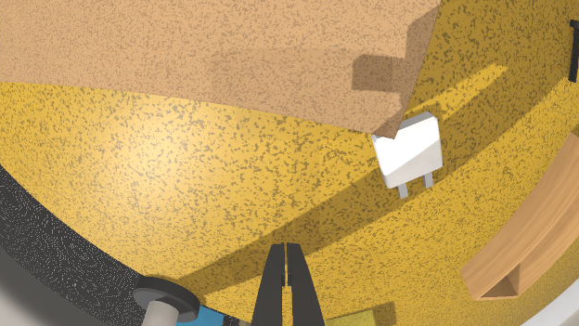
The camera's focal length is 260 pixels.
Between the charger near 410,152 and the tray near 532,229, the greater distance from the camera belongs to the tray.
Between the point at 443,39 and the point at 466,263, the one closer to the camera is the point at 443,39.
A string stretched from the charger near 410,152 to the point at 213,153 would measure 13.1 centimetres.
